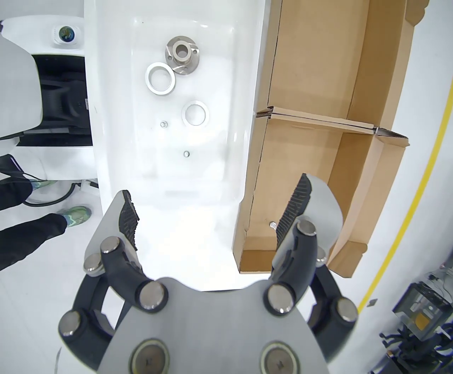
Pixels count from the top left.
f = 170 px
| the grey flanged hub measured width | 5.4 centimeters |
